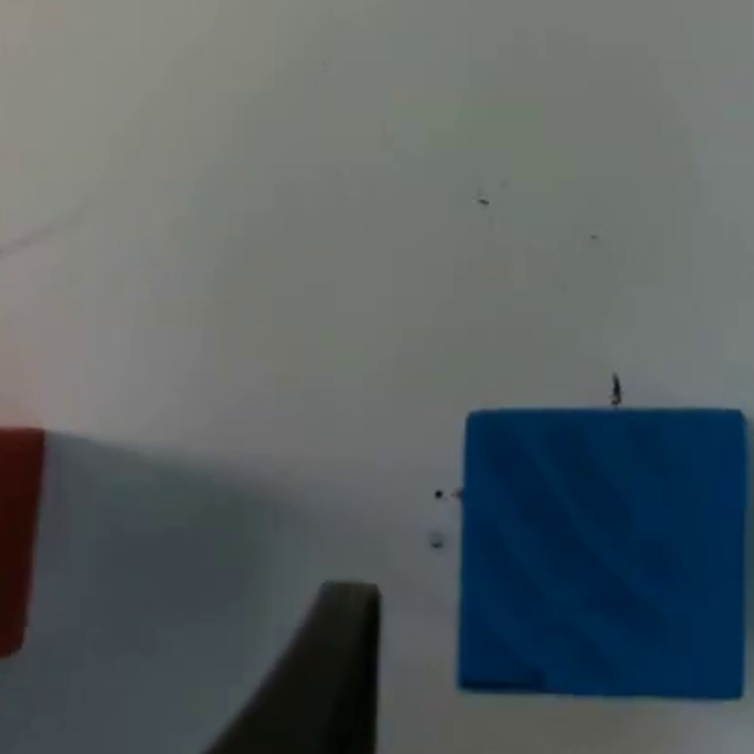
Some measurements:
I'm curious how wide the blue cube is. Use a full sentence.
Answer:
The width across the blue cube works out to 4.9 cm.
